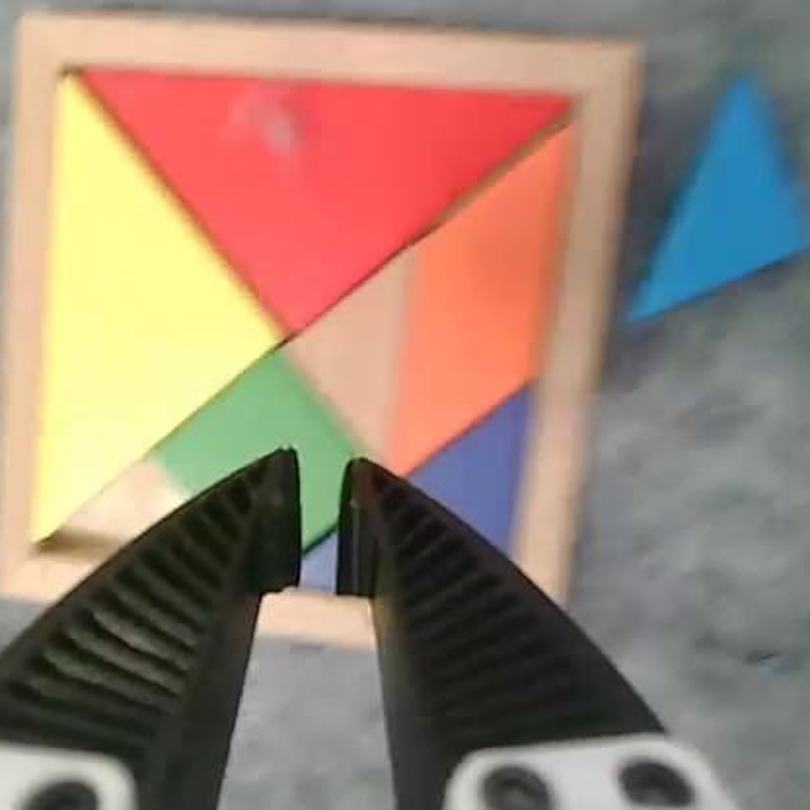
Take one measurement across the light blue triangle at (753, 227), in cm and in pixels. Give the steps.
True span ≈ 2.4 cm
Edges: (680, 194), (803, 249)
Span in the image = √((803 - 680)² + (249 - 194)²) = 135 px
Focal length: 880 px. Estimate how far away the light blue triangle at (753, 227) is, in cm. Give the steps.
Depth = focal length · true span / span in the image = 880 · 2.4 / 135 = 15.6 cm
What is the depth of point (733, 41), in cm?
16.5
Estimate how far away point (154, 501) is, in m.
0.190
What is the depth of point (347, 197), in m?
0.171
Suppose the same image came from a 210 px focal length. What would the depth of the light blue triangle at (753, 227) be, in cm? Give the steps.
Depth = focal length · true span / span in the image = 210 · 2.4 / 135 = 3.7 cm
